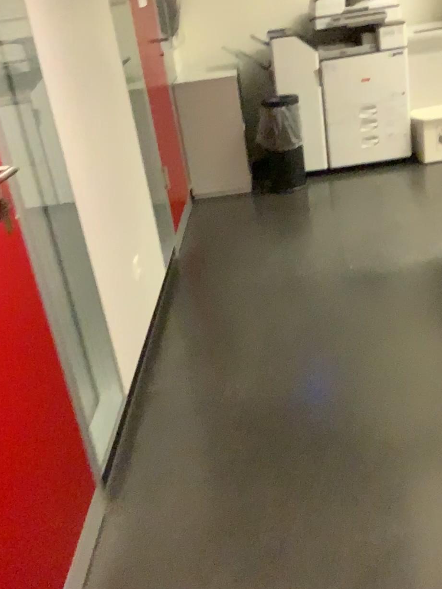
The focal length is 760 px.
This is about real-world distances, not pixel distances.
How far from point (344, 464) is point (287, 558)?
431mm

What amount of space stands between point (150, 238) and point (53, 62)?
4.44 feet

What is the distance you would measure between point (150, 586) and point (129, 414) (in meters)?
0.82

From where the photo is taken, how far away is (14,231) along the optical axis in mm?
1916

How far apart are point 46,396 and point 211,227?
9.28 ft

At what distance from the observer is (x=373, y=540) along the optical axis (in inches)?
77.5

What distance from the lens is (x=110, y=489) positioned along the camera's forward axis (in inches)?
93.5

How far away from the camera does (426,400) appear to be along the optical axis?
2.56 metres

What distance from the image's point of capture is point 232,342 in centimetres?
320

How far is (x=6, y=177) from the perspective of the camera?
1885mm

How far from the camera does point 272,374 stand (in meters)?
2.89

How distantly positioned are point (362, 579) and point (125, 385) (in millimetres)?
1191

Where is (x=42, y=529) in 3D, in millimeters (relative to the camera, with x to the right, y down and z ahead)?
(-424, 559, 1802)

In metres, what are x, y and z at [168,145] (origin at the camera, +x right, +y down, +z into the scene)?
(-0.32, -0.92, 4.78)

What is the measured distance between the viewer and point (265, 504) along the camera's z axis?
86.1 inches

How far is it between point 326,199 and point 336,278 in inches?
54.6

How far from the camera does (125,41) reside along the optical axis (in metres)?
3.97

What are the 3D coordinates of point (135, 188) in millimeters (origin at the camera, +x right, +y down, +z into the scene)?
(-381, -476, 3491)
